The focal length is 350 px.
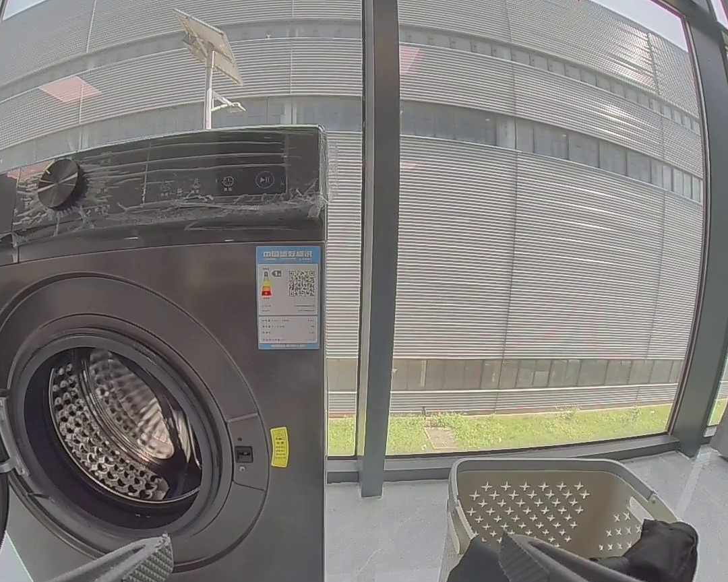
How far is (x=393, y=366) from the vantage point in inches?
42.94

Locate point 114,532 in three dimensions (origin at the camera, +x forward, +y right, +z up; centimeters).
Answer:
(36.3, -37.5, -34.9)

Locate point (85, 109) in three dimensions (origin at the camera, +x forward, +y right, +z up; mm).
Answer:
(912, -881, 651)

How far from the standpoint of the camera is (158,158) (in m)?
0.337

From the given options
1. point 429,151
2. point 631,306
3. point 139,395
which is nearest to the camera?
point 139,395

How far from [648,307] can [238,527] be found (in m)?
1.565

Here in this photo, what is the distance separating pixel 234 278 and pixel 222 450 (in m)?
0.213

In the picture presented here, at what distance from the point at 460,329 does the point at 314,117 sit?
777 mm

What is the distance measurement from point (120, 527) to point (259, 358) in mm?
367

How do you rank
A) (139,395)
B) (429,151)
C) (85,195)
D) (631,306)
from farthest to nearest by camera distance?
(631,306) > (429,151) > (139,395) > (85,195)

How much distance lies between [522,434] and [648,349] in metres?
0.662

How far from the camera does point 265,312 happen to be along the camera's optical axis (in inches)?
14.32

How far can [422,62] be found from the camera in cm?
100.1

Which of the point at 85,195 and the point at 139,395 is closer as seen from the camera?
the point at 85,195

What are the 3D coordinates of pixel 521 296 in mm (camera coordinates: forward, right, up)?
(1113, 514, -6)

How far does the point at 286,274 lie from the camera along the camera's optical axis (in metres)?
0.363

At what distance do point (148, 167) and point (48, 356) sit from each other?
0.889 ft

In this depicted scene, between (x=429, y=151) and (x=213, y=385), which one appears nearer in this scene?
(x=213, y=385)

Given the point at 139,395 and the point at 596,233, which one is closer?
the point at 139,395

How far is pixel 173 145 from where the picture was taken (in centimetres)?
34.1

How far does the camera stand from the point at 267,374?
371 mm

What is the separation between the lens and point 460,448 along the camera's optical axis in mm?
1147

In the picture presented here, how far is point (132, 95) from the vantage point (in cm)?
93.3
